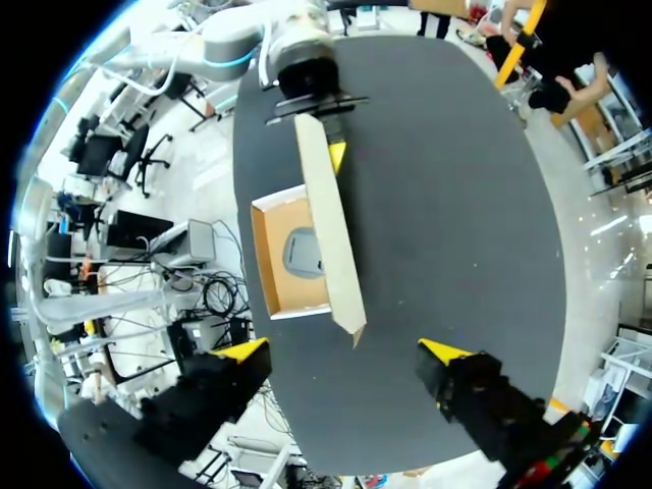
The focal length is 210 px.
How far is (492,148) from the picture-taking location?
31.9 centimetres

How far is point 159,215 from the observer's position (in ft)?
4.385

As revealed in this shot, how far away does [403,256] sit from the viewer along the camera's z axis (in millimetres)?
337

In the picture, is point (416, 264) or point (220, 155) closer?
point (416, 264)

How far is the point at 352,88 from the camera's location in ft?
1.178

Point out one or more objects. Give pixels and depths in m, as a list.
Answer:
- stand (305, 252): 0.337 m
- tray (267, 260): 0.356 m

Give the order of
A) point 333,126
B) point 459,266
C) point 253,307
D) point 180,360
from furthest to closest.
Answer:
point 180,360
point 253,307
point 459,266
point 333,126

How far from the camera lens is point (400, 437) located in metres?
0.322

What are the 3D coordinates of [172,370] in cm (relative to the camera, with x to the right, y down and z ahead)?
(-145.0, 94.1, 123.1)

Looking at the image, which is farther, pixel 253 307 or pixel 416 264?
pixel 253 307

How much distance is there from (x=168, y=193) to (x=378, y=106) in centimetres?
186.2

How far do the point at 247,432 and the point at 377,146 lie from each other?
1.972 m

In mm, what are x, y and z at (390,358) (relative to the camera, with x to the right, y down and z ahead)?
(86, 166, 333)

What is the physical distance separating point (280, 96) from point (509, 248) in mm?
596

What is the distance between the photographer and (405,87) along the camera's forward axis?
0.345 m

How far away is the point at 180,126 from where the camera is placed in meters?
1.375

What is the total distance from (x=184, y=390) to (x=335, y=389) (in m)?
0.349

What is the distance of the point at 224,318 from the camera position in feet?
3.496
